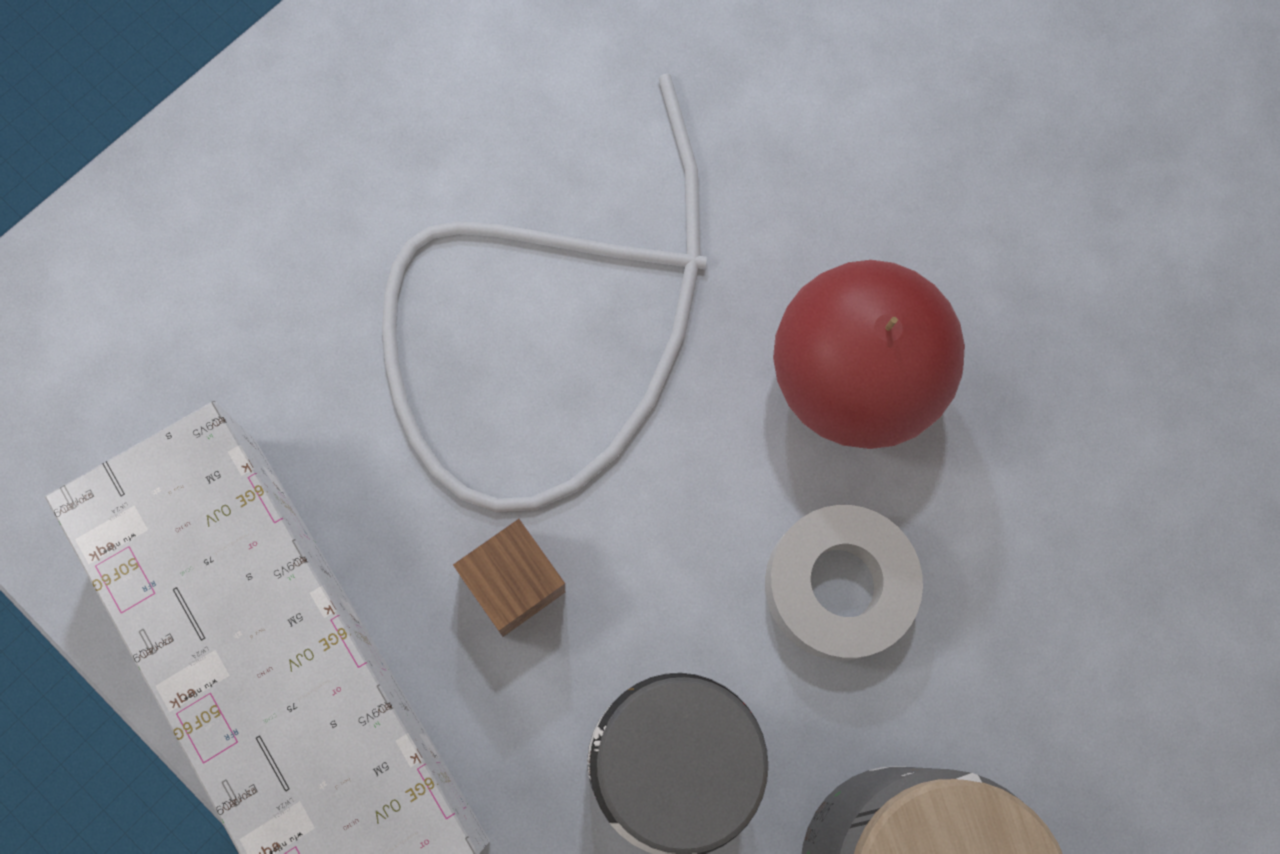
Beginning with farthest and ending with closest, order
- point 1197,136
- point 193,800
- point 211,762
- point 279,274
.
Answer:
point 193,800
point 1197,136
point 279,274
point 211,762

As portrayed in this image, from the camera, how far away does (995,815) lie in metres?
0.46

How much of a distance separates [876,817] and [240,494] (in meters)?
0.27

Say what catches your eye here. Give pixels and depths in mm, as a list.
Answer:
- jar [678, 764]: 459 mm

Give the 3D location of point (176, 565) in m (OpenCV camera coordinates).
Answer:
(-0.178, 0.053, 0.501)

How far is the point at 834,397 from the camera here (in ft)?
1.77

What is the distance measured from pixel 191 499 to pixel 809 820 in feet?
0.95

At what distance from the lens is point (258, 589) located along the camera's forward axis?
50.1cm

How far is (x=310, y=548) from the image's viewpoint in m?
0.54

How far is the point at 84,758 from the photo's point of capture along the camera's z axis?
129.2cm

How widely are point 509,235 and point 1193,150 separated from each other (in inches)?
13.36

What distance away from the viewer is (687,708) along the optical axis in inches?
18.26

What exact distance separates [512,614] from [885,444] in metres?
0.17

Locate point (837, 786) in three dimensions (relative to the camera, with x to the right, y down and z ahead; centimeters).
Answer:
(8.4, 15.4, 55.7)

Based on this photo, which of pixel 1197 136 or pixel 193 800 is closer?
pixel 1197 136

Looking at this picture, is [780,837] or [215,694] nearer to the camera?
[215,694]

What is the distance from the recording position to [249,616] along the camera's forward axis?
498 millimetres

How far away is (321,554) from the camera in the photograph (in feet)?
1.87
